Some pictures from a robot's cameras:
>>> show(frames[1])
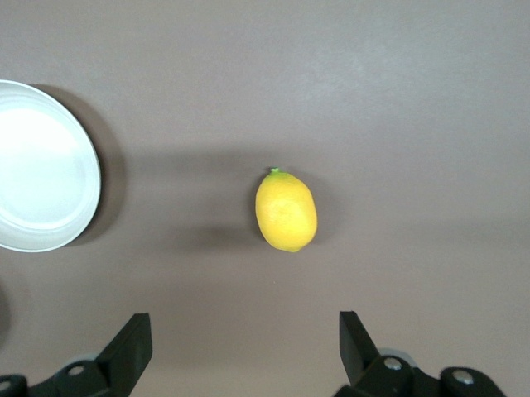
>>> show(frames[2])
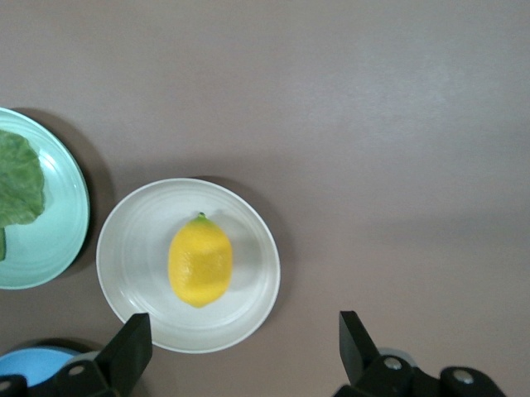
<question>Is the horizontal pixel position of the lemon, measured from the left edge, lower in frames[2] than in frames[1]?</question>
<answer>yes</answer>
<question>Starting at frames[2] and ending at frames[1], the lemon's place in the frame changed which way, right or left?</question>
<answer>right</answer>
